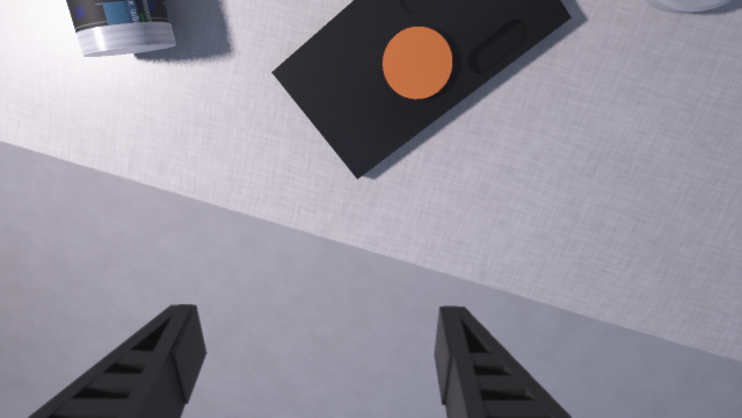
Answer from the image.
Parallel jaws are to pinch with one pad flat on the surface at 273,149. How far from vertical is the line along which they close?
Approx. 0°.

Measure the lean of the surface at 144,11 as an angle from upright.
Approx. 32°.

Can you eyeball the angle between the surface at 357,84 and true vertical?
Approx. 90°.

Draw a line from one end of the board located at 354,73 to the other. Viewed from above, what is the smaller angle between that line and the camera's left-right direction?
Approx. 38°.

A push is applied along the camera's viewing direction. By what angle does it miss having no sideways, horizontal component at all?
Approx. 18°.

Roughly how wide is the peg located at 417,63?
Approx. 51 mm.

